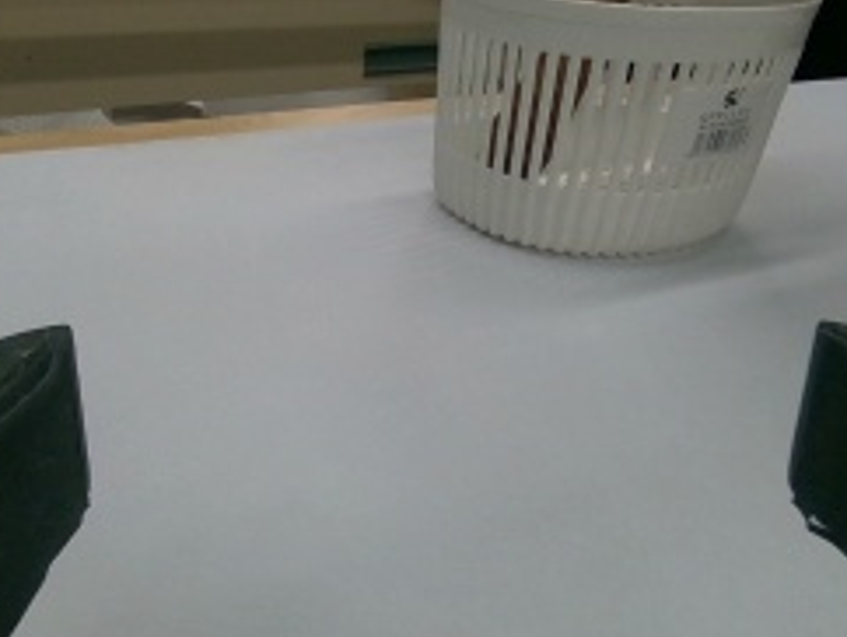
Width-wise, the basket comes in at 5.3 inches.
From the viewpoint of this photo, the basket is 11.1 inches away.
